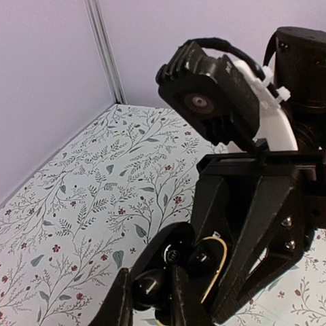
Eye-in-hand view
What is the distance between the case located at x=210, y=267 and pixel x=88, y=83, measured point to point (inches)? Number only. 27.9
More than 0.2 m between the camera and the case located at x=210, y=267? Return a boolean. false
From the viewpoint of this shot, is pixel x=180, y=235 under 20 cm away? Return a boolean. true
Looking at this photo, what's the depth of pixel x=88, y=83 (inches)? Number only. 27.1
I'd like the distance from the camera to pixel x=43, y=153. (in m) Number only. 0.594
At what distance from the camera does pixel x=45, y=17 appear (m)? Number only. 0.488
